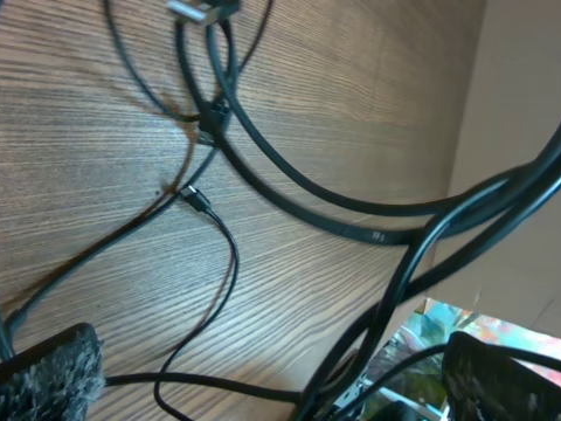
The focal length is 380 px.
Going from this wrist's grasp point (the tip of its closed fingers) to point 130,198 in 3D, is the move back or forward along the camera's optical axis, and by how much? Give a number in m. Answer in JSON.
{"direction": "forward", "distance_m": 0.113}

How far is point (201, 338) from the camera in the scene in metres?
0.283

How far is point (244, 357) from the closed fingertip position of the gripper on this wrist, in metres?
0.261

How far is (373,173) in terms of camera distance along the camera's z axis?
1.554ft

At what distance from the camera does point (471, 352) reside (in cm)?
8.4

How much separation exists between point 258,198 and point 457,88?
57.2cm

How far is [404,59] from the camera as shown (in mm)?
475

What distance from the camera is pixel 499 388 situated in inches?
2.89

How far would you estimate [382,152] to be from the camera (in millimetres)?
483

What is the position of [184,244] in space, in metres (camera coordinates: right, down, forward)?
(-0.063, 0.023, 0.248)

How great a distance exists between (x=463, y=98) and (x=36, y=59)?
783 millimetres

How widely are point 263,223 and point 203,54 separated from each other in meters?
0.139

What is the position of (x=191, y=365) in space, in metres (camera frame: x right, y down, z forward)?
(-0.066, 0.115, 0.280)

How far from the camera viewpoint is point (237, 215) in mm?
285

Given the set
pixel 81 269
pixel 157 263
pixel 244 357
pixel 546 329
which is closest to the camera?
pixel 81 269

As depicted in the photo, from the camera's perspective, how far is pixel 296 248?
365mm

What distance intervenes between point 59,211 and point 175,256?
0.081m

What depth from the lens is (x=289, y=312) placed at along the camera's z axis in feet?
1.254

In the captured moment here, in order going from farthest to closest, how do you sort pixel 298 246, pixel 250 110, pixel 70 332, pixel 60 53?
pixel 298 246, pixel 250 110, pixel 60 53, pixel 70 332

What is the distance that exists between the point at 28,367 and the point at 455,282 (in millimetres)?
907

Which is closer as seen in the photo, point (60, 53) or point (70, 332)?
point (70, 332)

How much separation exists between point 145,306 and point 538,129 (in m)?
0.792

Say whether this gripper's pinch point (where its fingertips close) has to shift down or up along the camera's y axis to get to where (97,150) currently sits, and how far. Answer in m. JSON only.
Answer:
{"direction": "up", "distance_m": 0.064}

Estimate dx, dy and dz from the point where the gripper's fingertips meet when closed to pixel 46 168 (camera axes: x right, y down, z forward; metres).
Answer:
(-0.105, -0.053, 0.075)

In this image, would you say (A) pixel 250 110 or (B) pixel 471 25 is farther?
(B) pixel 471 25

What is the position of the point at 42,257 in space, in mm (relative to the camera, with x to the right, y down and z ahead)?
(-113, 22, 178)

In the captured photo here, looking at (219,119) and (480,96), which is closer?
(219,119)
